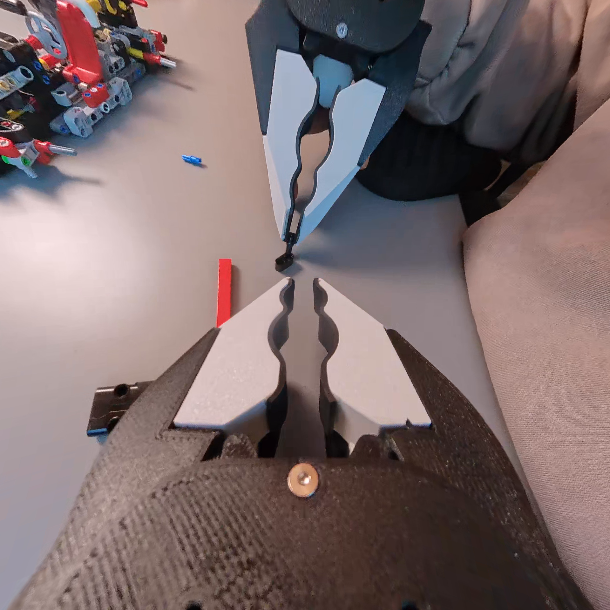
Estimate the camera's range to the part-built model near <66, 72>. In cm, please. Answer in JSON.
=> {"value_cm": 20.0}
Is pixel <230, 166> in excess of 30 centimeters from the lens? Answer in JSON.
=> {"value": false}
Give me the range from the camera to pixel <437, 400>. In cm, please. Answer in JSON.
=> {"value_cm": 7.0}
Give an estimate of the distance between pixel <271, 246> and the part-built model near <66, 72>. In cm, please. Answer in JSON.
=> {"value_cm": 21.1}
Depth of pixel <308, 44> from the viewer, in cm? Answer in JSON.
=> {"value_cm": 13.6}
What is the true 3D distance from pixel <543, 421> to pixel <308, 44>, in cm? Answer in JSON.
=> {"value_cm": 24.3}
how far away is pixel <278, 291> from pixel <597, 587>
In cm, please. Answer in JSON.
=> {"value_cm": 20.0}
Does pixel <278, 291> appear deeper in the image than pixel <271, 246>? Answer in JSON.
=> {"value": false}
